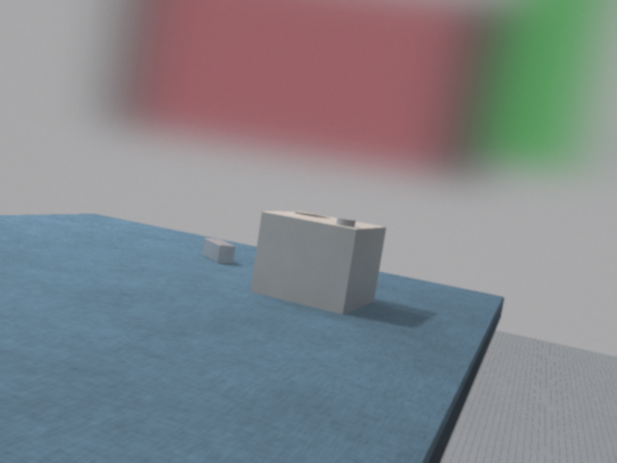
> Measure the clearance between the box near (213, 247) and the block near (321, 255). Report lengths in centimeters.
9.5
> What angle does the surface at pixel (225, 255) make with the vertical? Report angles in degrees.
0
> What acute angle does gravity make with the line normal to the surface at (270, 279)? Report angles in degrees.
90
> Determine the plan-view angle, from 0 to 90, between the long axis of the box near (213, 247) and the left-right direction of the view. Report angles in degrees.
60
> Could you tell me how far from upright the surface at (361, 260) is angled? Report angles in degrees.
0
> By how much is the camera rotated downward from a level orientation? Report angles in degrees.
5
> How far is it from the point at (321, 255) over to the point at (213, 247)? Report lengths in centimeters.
22.0
